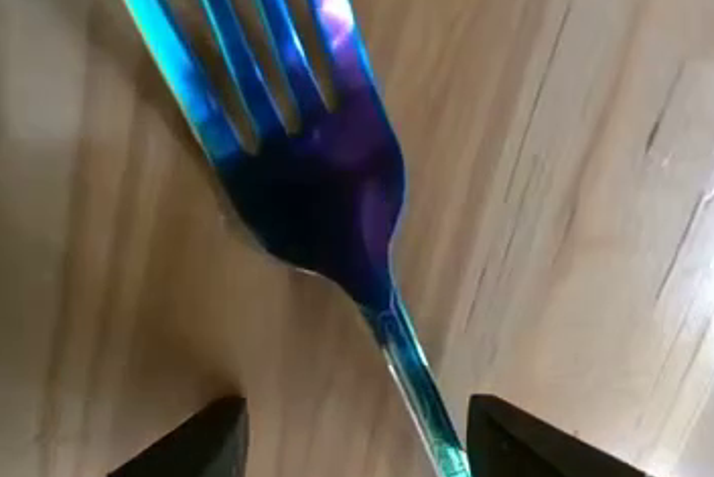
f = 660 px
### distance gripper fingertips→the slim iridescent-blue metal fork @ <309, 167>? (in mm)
Estimated at 46 mm.

